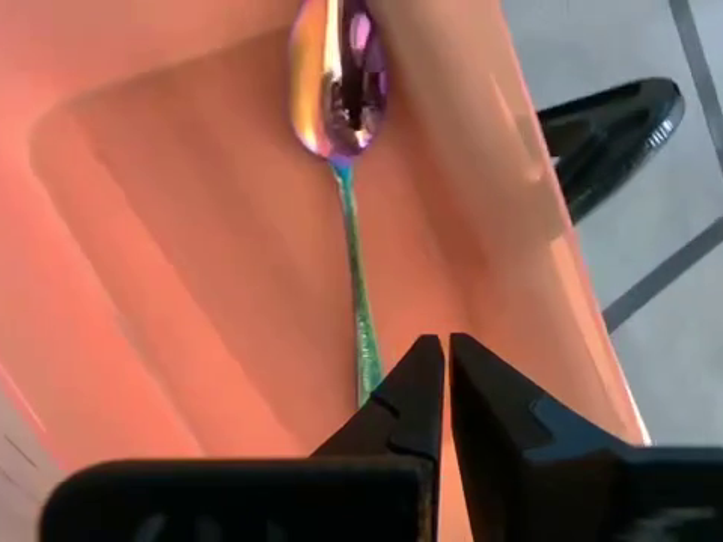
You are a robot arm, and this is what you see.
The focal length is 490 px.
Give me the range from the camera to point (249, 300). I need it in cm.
16.9
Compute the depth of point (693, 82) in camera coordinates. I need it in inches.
54.5
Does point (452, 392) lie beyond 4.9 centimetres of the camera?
yes
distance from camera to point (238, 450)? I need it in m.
0.171
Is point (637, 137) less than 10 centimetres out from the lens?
no
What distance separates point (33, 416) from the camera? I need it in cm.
15.2
